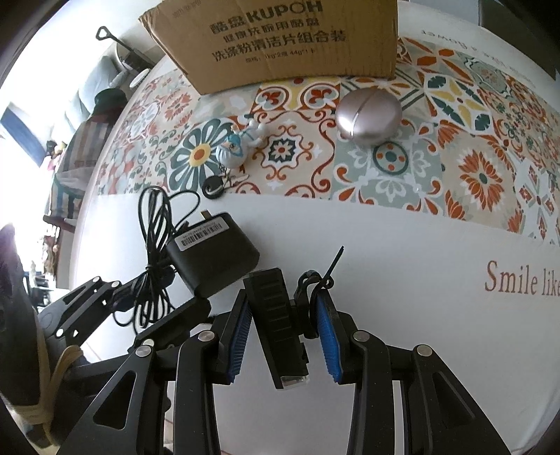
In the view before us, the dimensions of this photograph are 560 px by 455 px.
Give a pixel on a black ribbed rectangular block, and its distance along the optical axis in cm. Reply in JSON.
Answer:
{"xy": [276, 325], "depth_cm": 10.5}

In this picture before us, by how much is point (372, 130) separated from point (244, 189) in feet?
0.370

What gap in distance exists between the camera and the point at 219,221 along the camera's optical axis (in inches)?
5.68

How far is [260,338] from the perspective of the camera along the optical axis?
10.6 centimetres

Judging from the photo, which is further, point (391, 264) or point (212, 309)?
point (212, 309)

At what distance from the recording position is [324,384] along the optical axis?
0.128 meters

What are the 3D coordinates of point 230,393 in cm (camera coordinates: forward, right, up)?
(14.5, -4.5, -12.9)

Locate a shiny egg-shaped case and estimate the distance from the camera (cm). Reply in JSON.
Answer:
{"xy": [369, 114], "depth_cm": 12.9}

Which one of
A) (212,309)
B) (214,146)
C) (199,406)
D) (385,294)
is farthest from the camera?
(214,146)

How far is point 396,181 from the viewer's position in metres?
0.142

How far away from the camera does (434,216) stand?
0.422ft

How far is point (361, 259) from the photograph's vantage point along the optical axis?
14.0 cm

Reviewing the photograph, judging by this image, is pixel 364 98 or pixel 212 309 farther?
pixel 212 309

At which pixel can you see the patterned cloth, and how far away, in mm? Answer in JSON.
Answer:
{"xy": [455, 147], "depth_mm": 130}

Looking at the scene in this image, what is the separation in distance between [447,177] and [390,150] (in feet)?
0.172

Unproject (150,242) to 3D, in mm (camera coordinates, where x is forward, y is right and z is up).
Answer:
(136, -97, -1)

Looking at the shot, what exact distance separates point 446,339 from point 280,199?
16.6cm

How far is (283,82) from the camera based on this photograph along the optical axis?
193mm

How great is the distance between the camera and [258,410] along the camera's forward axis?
0.447 feet

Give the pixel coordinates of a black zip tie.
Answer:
(330, 270)

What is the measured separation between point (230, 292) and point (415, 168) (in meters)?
0.175
